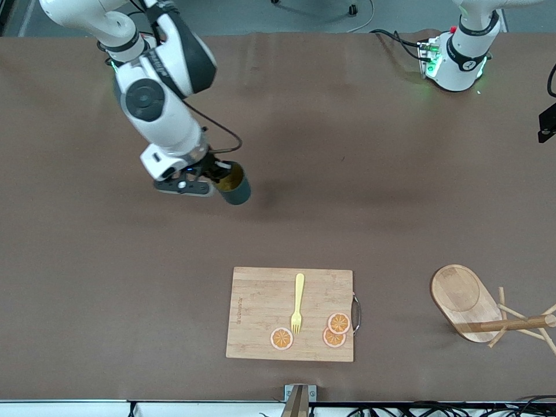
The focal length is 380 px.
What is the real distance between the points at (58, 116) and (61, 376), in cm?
80.4
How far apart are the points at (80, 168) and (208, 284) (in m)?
0.563
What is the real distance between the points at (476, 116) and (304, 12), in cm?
167.4
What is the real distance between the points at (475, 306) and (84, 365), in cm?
104.1
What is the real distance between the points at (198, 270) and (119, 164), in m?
0.441
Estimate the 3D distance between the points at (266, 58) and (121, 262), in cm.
82.0
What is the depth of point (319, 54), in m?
1.329
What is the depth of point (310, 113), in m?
1.241
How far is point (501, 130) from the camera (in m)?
1.225
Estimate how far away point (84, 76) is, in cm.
132.4
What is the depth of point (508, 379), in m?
0.965
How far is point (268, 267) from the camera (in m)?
1.070
